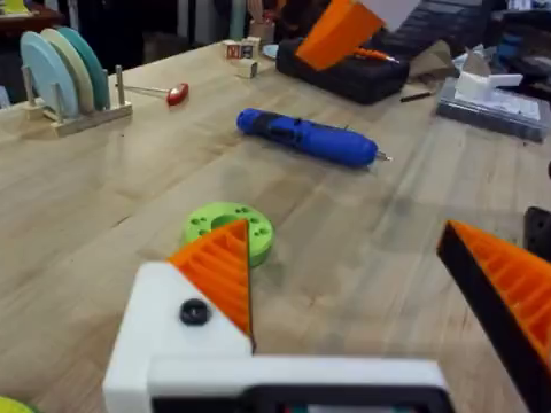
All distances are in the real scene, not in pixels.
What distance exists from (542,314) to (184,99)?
65.1cm

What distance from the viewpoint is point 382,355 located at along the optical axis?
347 mm

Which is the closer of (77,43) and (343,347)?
(343,347)

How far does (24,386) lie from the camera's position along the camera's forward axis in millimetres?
275

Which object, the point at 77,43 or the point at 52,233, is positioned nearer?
the point at 52,233

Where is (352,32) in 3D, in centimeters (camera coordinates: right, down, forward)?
(4.2, -9.4, 23.1)

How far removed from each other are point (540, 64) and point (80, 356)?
4.653 feet

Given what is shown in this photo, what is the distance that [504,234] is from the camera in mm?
522

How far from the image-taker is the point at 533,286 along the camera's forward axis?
162mm

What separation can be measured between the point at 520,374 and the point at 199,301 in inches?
4.43

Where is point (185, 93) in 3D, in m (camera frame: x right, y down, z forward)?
(-0.155, -0.194, 0.710)

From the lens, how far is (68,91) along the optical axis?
52.7 cm

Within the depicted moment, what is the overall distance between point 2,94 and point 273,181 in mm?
1326

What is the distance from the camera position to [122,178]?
49.2 cm

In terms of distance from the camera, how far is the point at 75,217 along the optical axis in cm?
42.3

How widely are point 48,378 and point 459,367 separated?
317 mm

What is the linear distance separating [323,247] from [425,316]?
11.8cm

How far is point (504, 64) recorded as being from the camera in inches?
50.79

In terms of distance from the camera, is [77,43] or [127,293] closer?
[127,293]

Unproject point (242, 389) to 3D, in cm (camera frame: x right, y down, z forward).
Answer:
(-0.8, 4.5, 10.2)

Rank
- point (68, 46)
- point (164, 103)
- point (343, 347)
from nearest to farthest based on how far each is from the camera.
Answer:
point (343, 347), point (68, 46), point (164, 103)

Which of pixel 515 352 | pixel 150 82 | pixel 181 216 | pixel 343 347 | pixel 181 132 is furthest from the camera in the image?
pixel 150 82

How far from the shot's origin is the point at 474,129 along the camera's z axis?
0.788 m
